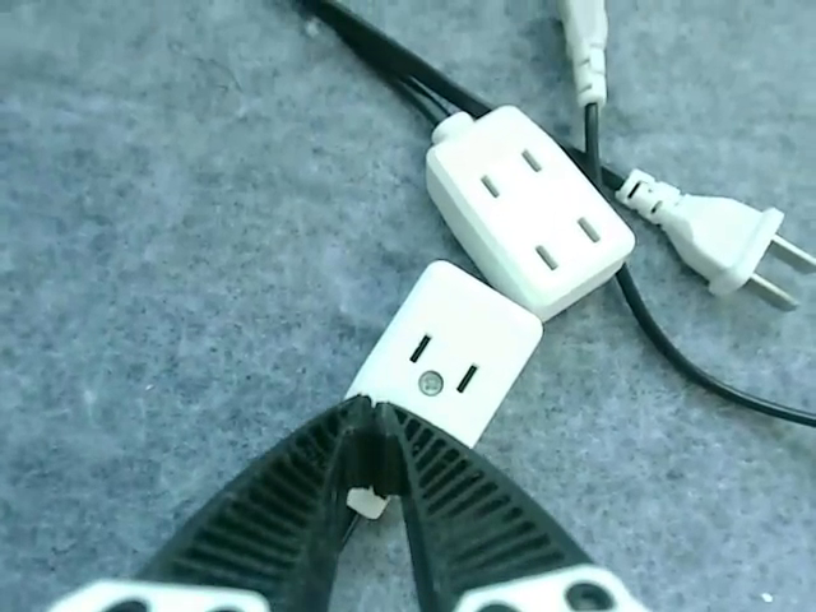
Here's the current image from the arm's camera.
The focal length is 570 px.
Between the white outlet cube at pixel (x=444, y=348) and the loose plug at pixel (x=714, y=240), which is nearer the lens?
the white outlet cube

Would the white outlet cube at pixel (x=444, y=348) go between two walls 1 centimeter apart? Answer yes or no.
no

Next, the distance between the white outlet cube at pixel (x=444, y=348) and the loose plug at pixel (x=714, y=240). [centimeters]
7.6 centimeters

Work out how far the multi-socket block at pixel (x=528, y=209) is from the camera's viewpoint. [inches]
5.0 inches

